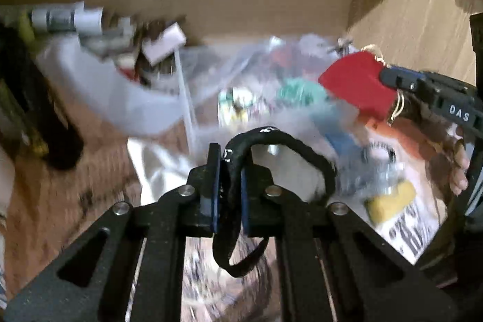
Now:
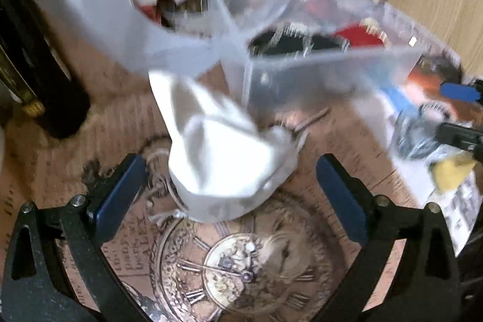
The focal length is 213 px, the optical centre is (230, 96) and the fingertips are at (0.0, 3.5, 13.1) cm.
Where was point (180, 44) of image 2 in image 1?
[154, 100]
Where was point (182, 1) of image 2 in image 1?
[156, 63]
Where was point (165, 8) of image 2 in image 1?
[143, 68]
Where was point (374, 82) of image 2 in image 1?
[318, 131]
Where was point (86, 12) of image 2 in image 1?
[78, 75]
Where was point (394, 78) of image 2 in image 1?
[339, 124]
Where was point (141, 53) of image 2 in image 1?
[122, 109]
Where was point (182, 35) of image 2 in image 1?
[156, 93]
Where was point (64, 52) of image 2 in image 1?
[62, 105]
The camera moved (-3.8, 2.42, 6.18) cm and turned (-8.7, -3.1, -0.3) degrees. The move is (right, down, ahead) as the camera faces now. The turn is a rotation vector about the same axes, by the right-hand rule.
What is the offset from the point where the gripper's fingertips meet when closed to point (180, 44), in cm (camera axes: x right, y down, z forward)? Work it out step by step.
Match in image 1: (154, 100)
Lens distortion: too large to triangulate
Depth ≈ 26.6 cm
Right of the camera ≈ -6.5 cm
Down from the camera ≈ -6.8 cm
Offset = (right, down, depth) − fingertips = (-6.5, -6.8, 26.6) − (0.0, 3.5, 13.1) = (-6.5, -10.3, 13.5) cm
Is that point where the fingertips would close? no
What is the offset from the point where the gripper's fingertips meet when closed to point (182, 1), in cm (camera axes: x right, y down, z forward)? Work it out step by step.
Match in image 1: (156, 63)
Lens distortion: too large to triangulate
Depth ≈ 27.5 cm
Right of the camera ≈ -6.7 cm
Down from the camera ≈ -13.4 cm
Offset = (right, down, depth) − fingertips = (-6.7, -13.4, 27.5) − (0.0, 3.5, 13.1) = (-6.7, -16.9, 14.4) cm
Is that point where the fingertips would close? no
